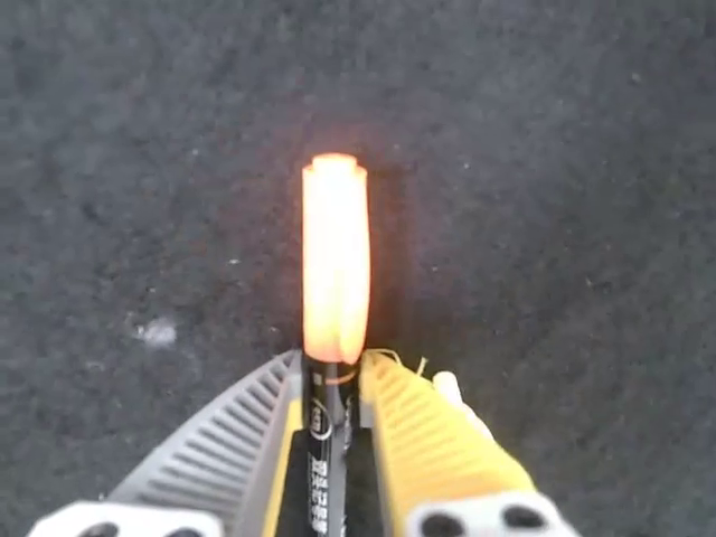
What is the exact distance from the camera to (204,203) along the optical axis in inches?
5.87

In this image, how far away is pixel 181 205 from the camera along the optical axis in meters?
0.149

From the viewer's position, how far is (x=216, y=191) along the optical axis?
14.8 centimetres

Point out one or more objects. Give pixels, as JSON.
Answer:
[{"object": "orange cap", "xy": [335, 257]}]

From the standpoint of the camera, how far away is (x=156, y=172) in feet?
0.476

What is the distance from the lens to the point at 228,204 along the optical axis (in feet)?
0.492

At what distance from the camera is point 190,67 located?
0.446ft

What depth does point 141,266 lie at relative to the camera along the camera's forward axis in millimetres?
155
